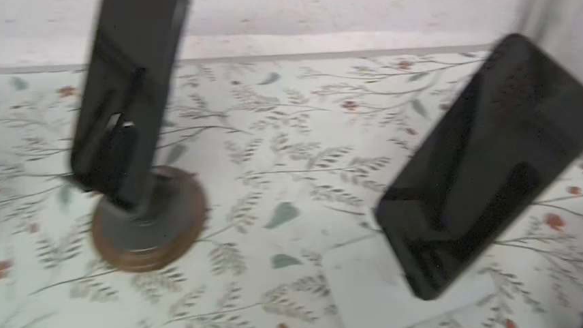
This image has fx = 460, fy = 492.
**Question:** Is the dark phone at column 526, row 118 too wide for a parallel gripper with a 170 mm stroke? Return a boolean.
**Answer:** false

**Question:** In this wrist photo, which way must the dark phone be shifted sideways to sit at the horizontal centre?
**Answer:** left

